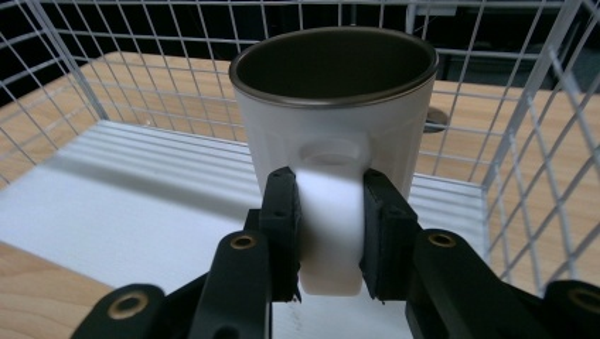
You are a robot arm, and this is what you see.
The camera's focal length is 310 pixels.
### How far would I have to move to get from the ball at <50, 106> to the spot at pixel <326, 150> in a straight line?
No ball in view, so I can't say.

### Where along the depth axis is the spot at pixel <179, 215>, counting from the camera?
23.2 centimeters or so.

